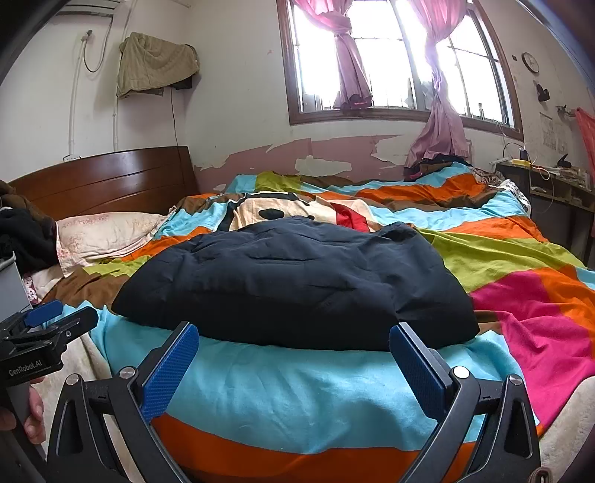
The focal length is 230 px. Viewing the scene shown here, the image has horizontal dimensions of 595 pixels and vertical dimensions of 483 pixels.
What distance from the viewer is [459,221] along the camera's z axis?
0.641 metres

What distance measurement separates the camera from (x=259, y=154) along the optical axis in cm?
153.8

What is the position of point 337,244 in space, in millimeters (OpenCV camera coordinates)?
(64, -19, 334)

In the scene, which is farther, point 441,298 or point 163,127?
point 163,127

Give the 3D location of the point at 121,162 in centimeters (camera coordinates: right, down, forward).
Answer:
(-106.6, -58.7, 102.4)

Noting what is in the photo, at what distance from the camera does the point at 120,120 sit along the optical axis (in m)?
0.972

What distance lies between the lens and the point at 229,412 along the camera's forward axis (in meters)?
0.177

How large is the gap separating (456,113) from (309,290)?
5.141 feet

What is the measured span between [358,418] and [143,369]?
171 millimetres

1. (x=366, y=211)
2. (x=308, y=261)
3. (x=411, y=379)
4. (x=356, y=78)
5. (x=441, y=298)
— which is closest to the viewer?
(x=411, y=379)

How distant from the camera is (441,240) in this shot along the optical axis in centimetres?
41.7

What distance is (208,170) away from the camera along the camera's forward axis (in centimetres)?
169.7

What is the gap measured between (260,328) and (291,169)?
1.453 m

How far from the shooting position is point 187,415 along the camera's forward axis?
17.8 centimetres

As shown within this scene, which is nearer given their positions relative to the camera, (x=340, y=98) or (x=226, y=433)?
(x=226, y=433)

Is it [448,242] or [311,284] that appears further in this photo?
[448,242]

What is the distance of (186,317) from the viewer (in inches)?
10.54

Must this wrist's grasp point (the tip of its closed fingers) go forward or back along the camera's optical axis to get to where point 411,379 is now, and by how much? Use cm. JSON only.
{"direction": "back", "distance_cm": 5.0}

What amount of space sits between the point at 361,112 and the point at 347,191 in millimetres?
628

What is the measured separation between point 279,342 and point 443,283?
0.213 metres

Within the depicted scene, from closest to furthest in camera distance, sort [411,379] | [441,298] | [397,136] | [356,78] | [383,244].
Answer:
[411,379] → [441,298] → [383,244] → [356,78] → [397,136]

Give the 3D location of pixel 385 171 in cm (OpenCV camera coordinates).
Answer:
(59.5, -56.8, 133.8)

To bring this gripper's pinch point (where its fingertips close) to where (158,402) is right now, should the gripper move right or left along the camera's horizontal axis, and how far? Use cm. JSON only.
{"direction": "left", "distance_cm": 5.4}

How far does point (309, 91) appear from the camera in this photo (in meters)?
1.287

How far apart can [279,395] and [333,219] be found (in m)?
0.645

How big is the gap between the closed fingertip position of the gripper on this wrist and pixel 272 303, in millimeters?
121

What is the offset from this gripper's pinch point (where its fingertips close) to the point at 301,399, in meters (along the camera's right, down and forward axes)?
(0.005, 0.095, 0.054)
